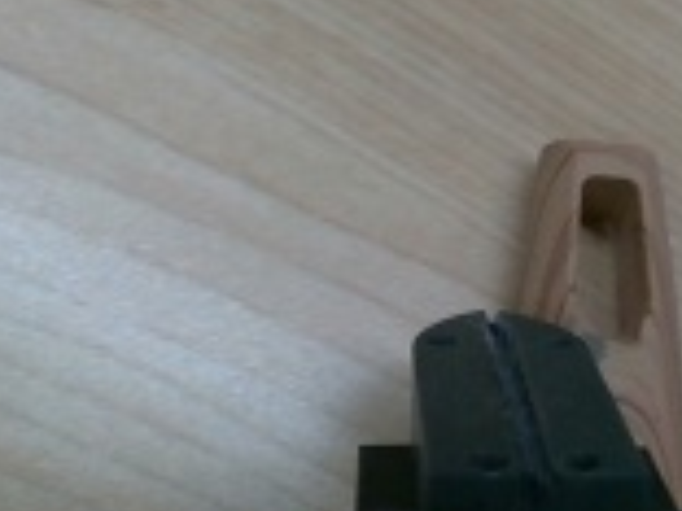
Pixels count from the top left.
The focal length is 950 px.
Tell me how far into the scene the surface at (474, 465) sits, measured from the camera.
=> The surface at (474, 465) sits about 0.076 m away.
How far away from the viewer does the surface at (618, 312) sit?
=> I'd say 0.116 m.
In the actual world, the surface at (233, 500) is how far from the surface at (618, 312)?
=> Approximately 0.053 m.
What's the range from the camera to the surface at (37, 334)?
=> I'd say 0.116 m.
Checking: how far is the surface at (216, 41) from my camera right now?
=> Maybe 0.130 m.
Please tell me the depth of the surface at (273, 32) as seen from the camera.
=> It's 0.132 m away.
